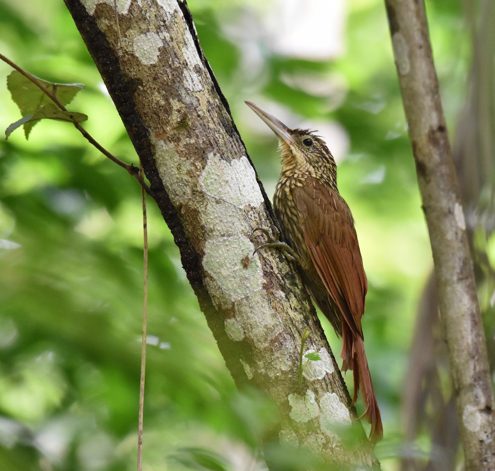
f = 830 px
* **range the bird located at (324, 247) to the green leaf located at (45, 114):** 21.1 cm.
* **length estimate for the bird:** 24.6 cm.
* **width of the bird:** 6.8 cm.
